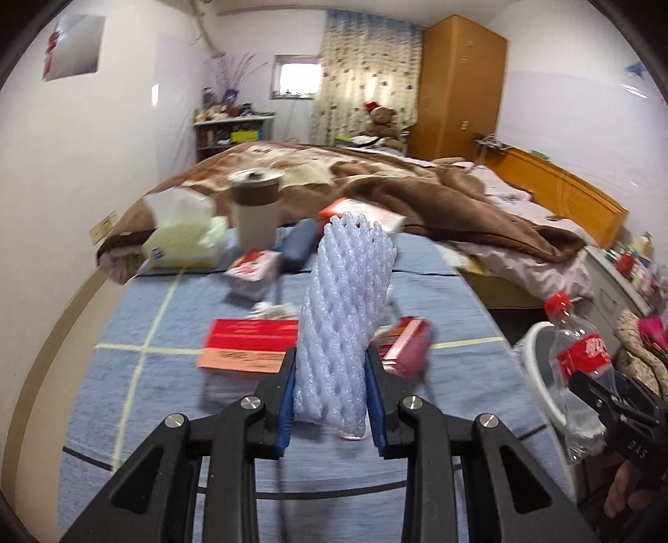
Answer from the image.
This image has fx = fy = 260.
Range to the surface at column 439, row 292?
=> Maybe 15.0 inches.
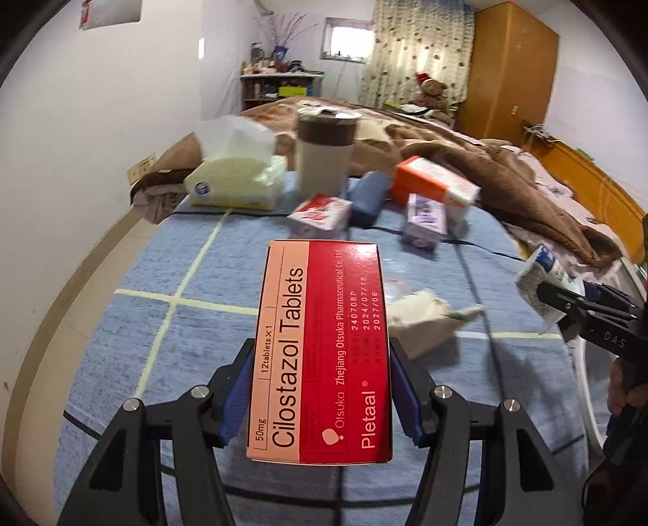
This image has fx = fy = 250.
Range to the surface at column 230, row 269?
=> Maybe 9.8 inches.
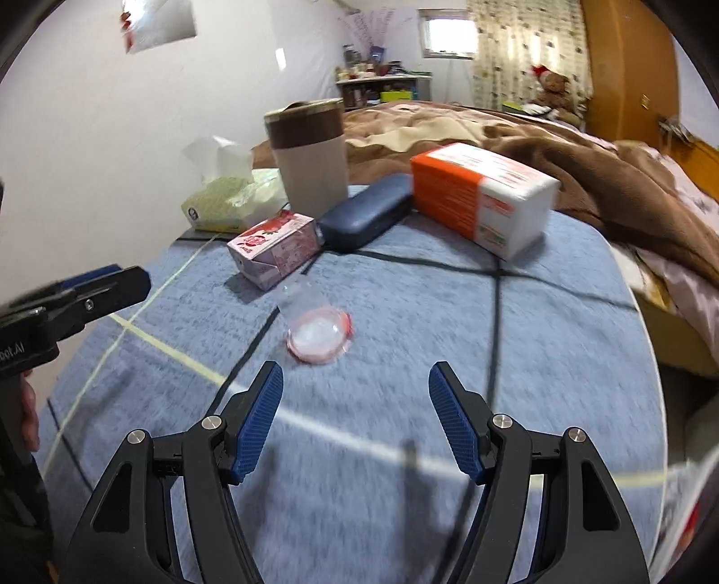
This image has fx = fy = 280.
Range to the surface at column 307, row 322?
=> Maybe 8.0 inches.
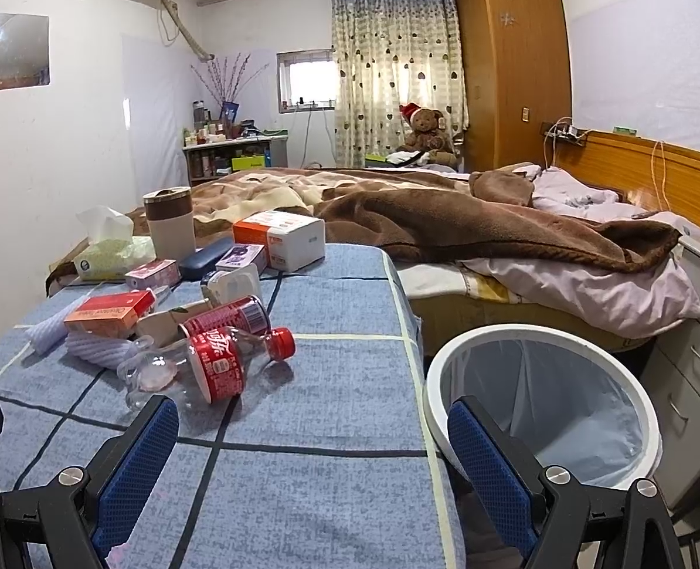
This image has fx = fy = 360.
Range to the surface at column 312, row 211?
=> Maybe 40.0 inches.
